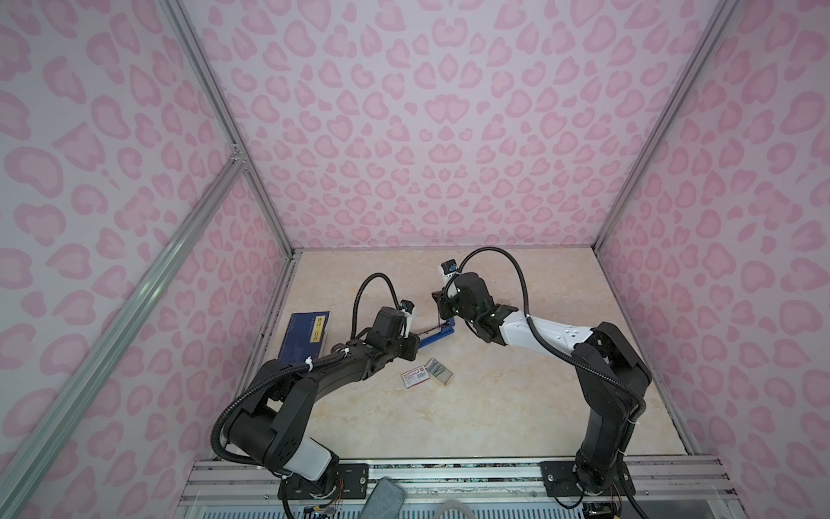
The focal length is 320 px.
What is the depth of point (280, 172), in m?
1.006
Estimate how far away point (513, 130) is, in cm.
93.2
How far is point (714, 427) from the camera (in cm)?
79.4
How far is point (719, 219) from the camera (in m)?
0.771
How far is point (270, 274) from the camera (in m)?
1.150
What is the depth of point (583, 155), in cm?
98.5
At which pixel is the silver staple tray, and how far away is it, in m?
(433, 366), 0.927 m
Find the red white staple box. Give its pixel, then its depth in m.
(412, 378), 0.899 m
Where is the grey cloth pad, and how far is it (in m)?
(386, 492), 0.705 m
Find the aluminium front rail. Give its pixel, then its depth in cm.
(699, 478), 76.9 cm
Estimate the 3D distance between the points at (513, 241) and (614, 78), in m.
0.584
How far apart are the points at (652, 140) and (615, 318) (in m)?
0.538
